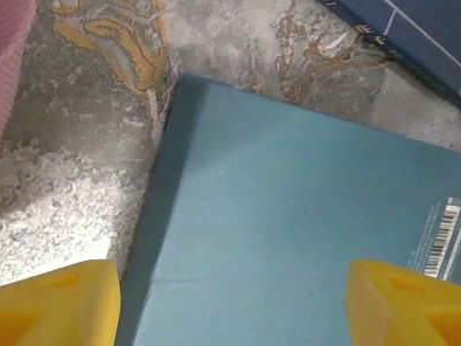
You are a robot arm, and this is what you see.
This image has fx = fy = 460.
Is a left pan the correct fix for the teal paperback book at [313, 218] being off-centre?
No
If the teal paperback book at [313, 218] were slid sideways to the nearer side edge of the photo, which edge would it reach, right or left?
Right
